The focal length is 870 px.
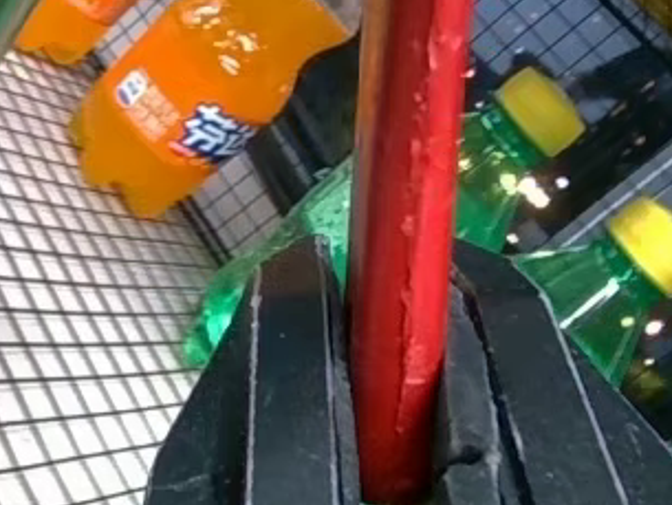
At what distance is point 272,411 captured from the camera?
0.223 feet

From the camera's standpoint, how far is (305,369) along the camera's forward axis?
7.1cm

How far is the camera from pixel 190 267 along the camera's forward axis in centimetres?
39.1

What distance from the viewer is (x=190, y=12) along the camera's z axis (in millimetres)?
344

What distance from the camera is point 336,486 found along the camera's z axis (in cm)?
6.3

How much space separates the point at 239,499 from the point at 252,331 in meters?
0.02

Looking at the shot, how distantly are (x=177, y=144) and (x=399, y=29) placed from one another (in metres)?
0.30

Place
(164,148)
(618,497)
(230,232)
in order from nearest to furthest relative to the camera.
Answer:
(618,497) → (164,148) → (230,232)

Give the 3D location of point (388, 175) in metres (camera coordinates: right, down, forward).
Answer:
(0.004, -0.006, 0.065)

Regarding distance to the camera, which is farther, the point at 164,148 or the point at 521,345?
the point at 164,148

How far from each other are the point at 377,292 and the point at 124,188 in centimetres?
31.3

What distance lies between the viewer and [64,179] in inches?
13.92

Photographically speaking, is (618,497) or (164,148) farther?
(164,148)

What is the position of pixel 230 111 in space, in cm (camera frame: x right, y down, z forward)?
(-4.2, -5.7, 34.4)

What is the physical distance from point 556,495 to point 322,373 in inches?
0.77

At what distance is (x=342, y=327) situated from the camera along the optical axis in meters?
0.08

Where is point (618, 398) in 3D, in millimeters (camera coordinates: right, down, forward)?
(23, 12, 72)

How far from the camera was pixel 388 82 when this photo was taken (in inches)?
2.48

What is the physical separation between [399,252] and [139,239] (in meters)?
0.32

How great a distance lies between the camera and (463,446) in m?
0.07

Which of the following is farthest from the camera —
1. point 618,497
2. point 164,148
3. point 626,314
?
point 164,148

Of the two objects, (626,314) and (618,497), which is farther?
(626,314)
